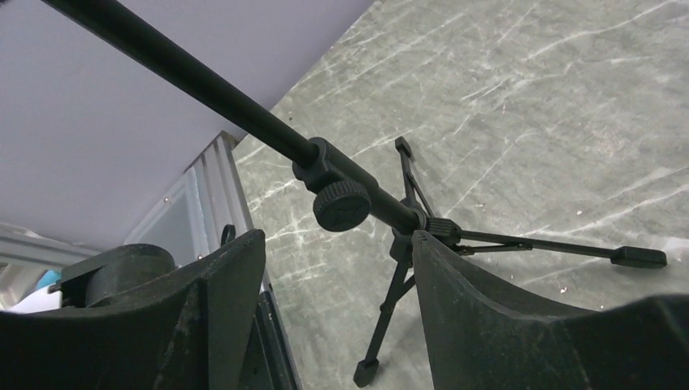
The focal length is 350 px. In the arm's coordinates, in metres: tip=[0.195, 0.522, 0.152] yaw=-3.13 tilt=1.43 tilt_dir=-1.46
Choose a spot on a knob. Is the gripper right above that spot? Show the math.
Knob: pixel (343, 201)
Going straight down, the gripper lands at: (337, 237)
Offset right in the image ≈ 0.011 m
Offset up in the image ≈ 0.008 m
Image right, in the arm's axes = (cos(yaw), sin(yaw)) = (cos(-3.13), sin(-3.13)) = (-1.000, -0.012)
Image up, in the arm's axes = (-sin(yaw), cos(yaw)) = (0.012, -1.000)
Move = offset right · image right + offset up · image up = 0.011 · (-1.000, -0.012) + 0.008 · (0.012, -1.000) = (-0.011, -0.008) m
Goal = tip + move = (0.195, 0.522) + (-0.011, -0.008) = (0.184, 0.514) m
Distance to move = √((-0.011)² + (-0.008)²) = 0.014 m
Lined up (within 0.02 m)? 0.014 < 0.02, so yes
